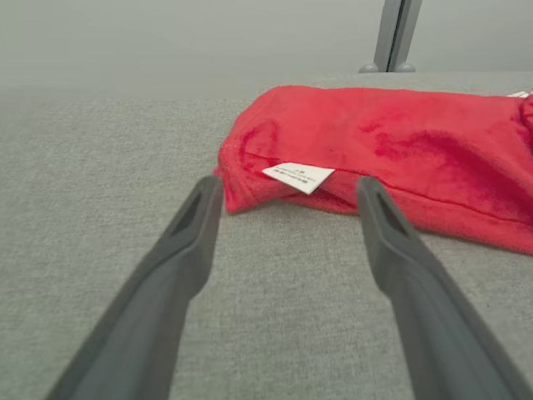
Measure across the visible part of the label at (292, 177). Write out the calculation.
Physical size ~ 3.3 cm
Edges: (262, 172), (323, 182)
Size in pixels = sqrt((323 - 262)**2 + (182 - 172)**2) = 62 px
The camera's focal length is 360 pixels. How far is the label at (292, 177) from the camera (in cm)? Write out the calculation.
Distance from the camera = focal length * physical size / size in pixels = 360 * 3.3 / 62 = 19.2 cm
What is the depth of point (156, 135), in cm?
25.8
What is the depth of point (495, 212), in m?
0.18
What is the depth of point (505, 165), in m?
0.18
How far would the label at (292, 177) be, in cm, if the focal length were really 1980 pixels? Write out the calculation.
Distance from the camera = focal length * physical size / size in pixels = 1980 * 3.3 / 62 = 105.4 cm
